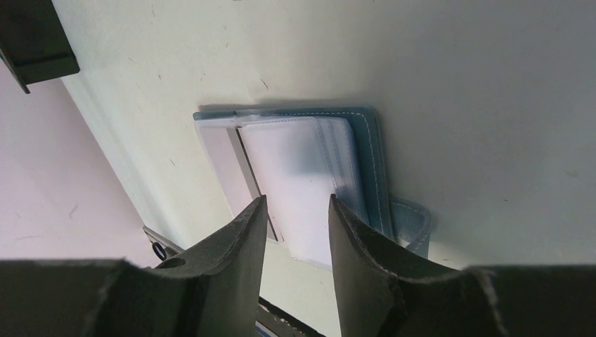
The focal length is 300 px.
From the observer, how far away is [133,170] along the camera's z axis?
1.784 ft

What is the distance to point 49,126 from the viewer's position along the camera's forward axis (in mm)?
693

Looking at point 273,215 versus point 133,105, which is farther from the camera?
point 133,105

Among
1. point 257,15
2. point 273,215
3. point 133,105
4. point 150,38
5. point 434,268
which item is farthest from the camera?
point 133,105

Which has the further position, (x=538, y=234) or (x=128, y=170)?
(x=128, y=170)

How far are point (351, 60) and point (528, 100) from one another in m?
0.058

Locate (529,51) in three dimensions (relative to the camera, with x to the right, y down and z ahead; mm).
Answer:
(57, -29, 75)

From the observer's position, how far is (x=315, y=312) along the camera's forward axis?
245mm

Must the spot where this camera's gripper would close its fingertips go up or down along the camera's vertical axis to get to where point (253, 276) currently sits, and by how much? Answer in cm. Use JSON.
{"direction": "down", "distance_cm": 2.0}

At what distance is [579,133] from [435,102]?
0.121ft

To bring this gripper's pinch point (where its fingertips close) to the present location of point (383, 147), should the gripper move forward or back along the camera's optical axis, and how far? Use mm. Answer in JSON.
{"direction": "back", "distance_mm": 28}

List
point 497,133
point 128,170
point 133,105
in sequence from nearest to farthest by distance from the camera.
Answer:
1. point 497,133
2. point 133,105
3. point 128,170

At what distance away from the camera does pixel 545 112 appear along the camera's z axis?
79 mm

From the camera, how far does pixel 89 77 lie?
0.457 metres

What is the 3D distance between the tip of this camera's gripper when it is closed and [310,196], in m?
0.014

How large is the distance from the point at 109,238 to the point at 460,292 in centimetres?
91.6

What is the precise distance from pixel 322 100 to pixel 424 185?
0.056 meters

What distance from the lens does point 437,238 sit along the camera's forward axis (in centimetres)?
12.2

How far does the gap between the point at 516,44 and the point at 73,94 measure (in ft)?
2.651

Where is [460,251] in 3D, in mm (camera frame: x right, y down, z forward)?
(62, 32, 117)

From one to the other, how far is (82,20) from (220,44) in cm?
28.6

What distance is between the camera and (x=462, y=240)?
114mm

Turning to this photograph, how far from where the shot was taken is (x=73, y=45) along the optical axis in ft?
1.439

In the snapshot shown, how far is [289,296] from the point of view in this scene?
10.65 inches

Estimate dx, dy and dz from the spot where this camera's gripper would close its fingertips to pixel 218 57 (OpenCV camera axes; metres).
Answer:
(-0.047, -0.083, 0.029)

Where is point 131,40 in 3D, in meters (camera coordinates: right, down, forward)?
(-0.151, -0.114, 0.267)

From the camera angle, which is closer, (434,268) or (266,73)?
(434,268)
